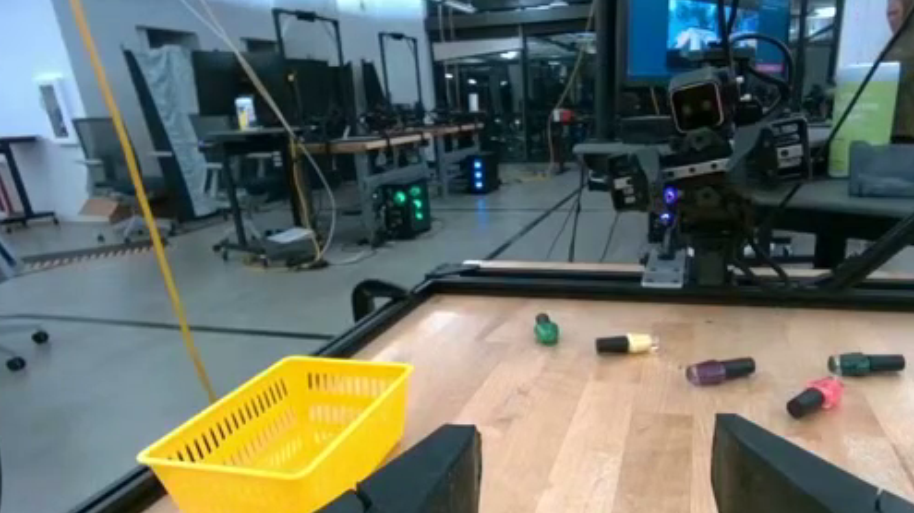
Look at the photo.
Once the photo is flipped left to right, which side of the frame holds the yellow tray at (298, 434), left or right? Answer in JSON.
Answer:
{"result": "right"}
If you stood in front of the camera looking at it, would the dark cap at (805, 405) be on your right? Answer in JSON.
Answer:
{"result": "no"}
